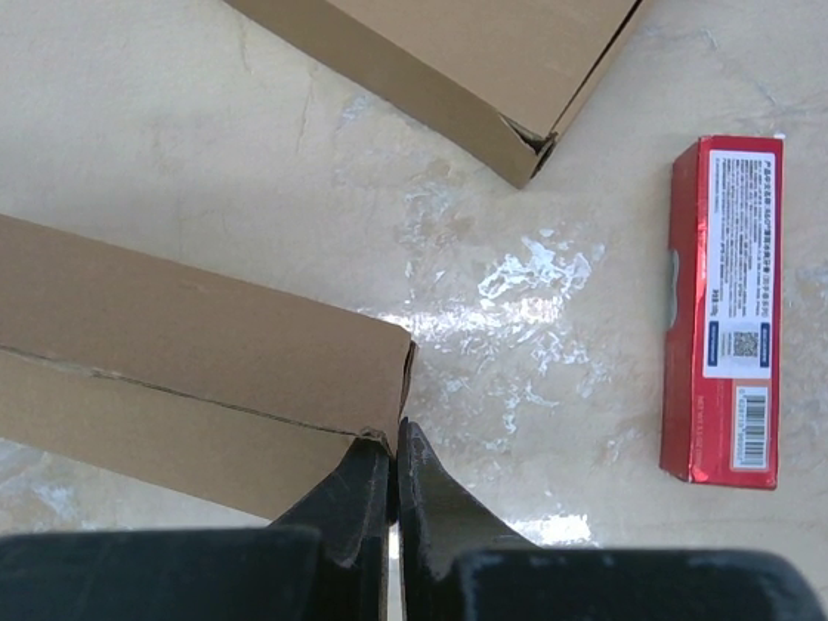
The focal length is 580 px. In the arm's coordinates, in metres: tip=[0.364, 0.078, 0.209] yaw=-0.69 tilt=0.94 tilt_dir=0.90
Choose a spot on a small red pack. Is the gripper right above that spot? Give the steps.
Small red pack: pixel (720, 311)
Going straight down, the gripper lands at: (405, 414)
Gap right in the picture: about 0.167 m
Gap up in the picture: about 0.056 m
Picture right, in the arm's axes = (cos(yaw), sin(yaw)) = (cos(-0.69), sin(-0.69)) = (0.771, -0.637)
Picture up, in the arm's axes = (-sin(yaw), cos(yaw)) = (0.637, 0.771)
Move = gap right * picture right + gap up * picture up = 0.167 * (0.771, -0.637) + 0.056 * (0.637, 0.771) = (0.164, -0.063) m
Goal = tip + move = (0.364, 0.078) + (0.164, -0.063) = (0.528, 0.015) m
Distance to move = sqrt(0.164^2 + (-0.063)^2) = 0.176 m
Lined up (within 0.02 m)? 0.176 >= 0.02, so no
